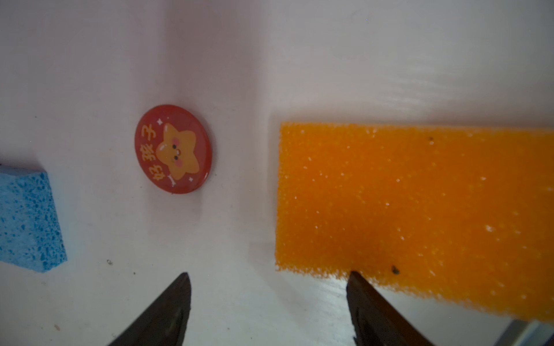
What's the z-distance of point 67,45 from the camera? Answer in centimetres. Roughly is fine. It's roughly 12 cm from the lens.
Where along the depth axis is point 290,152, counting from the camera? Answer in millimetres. That's 88 mm.
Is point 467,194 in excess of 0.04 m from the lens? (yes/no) yes
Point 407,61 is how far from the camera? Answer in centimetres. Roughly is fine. Estimated at 8 cm.
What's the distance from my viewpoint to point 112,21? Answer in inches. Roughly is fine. Close to 4 in.
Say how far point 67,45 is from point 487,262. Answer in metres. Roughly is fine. Estimated: 0.24 m.
